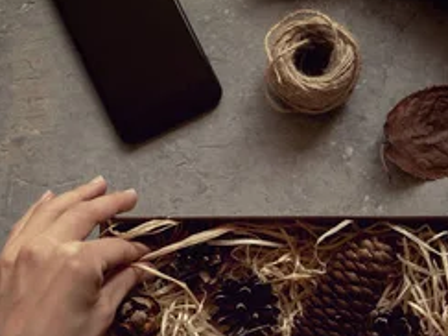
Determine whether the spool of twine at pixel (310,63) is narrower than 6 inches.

yes

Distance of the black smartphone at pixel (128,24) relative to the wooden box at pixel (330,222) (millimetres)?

221

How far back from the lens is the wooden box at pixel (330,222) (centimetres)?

92.5

